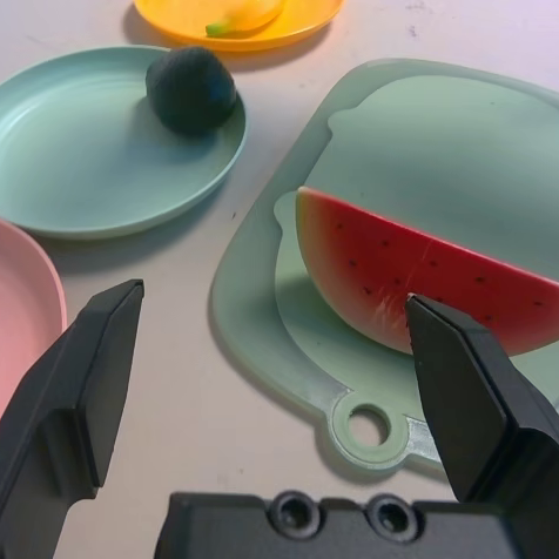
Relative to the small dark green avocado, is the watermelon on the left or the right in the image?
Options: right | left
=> right
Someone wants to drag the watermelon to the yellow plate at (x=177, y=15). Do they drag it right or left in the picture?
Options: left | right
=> left
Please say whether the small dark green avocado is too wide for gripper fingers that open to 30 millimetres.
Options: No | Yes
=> Yes
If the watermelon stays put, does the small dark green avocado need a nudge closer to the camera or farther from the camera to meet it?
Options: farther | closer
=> closer
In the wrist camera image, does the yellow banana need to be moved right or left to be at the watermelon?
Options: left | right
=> right
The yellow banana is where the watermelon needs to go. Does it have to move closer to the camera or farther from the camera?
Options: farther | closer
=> farther
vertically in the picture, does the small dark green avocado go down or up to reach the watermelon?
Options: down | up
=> down
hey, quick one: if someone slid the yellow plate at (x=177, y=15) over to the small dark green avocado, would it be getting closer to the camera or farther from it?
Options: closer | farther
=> closer
